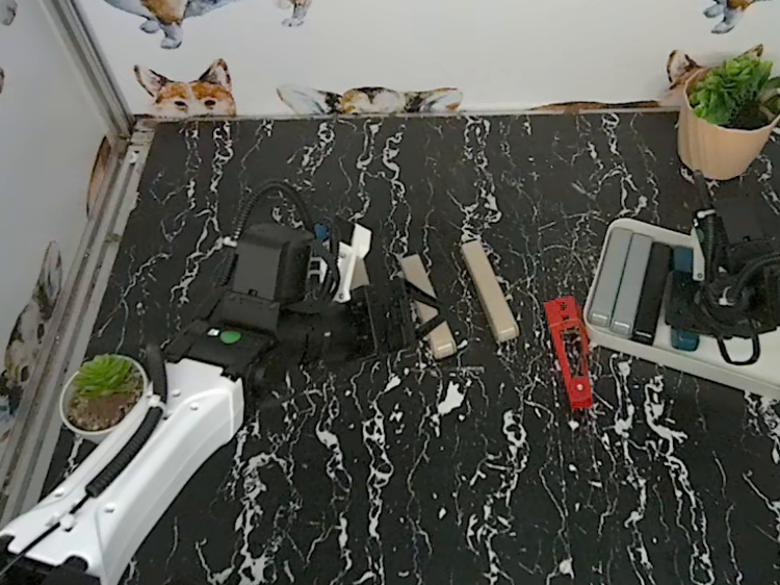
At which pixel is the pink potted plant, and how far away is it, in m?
(731, 107), 1.068 m
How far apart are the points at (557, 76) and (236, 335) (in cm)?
75.4
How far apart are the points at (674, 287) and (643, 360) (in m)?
0.116
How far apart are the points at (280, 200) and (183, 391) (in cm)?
59.5
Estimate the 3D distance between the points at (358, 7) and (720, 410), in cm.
73.1
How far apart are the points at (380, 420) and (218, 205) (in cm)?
41.6
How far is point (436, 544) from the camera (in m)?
0.831
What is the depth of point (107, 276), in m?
1.069
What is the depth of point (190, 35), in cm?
114.8
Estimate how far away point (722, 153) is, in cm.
109.4
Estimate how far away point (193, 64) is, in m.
1.189
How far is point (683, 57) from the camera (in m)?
1.212
